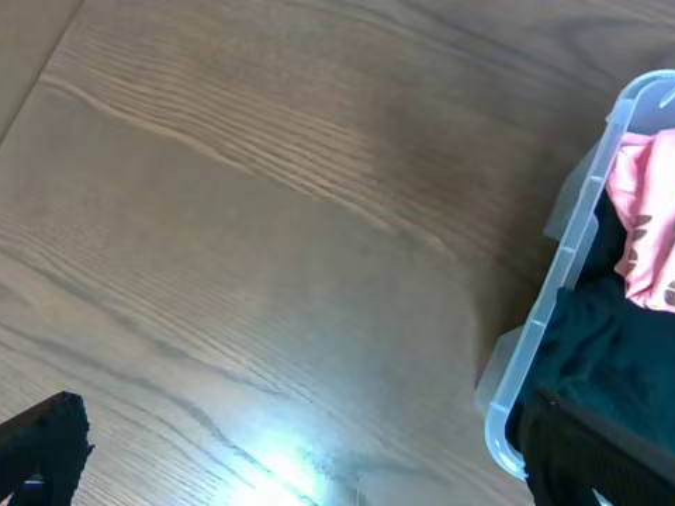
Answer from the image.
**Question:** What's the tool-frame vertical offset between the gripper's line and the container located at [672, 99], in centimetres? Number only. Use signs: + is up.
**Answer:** +3.1

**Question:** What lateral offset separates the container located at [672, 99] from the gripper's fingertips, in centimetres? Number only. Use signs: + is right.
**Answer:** +26.2

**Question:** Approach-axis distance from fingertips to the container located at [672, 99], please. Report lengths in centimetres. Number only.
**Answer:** 25.6

